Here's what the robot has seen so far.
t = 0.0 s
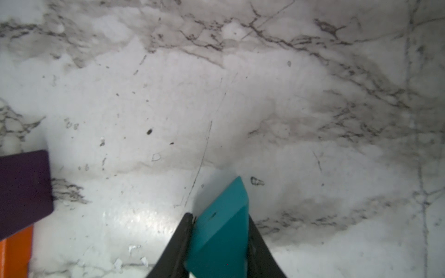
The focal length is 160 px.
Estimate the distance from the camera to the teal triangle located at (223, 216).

Roughly 7.8 centimeters.

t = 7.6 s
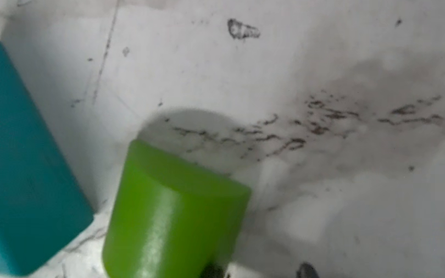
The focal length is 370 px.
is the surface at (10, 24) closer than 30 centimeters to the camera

Yep.

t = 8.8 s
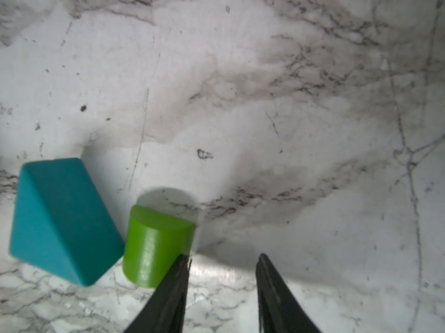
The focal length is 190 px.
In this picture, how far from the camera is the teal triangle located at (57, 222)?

The camera is 8.4 centimeters from the teal triangle located at (57, 222).

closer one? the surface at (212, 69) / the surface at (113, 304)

Closer: the surface at (212, 69)

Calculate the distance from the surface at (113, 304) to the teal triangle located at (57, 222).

Straight line: 6.4 centimeters.

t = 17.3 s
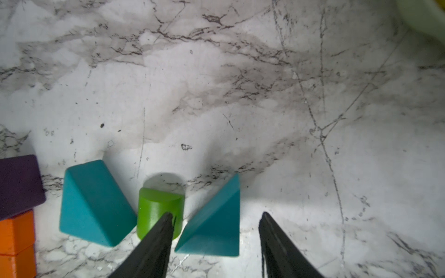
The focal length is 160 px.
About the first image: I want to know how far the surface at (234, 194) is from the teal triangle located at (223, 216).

About 1.2 centimeters.

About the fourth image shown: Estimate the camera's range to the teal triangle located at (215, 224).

The camera is 9.3 centimeters from the teal triangle located at (215, 224).

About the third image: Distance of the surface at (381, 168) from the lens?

9.0 centimeters from the camera.

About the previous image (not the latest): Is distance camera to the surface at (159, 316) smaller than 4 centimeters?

Nope.

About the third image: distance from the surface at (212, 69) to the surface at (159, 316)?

My estimate is 9.8 centimeters.

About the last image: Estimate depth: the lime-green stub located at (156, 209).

About 10.9 centimeters.

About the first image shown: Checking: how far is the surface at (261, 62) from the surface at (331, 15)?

Somewhere around 4.5 centimeters.

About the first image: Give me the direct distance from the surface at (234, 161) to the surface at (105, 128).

~8.4 centimeters

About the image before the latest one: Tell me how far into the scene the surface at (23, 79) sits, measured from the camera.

It's 10.8 centimeters away.

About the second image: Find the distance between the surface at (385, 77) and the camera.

I'd say 8.8 centimeters.

